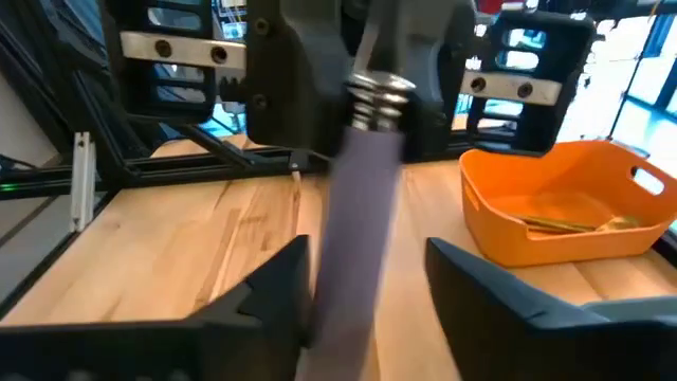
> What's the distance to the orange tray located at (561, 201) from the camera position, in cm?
45.2 centimeters
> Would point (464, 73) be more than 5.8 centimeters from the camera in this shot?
yep
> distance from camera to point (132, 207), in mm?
537 millimeters
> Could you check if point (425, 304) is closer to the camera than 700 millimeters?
yep
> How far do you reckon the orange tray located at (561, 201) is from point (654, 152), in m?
2.327 meters
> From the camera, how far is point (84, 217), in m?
0.506 meters
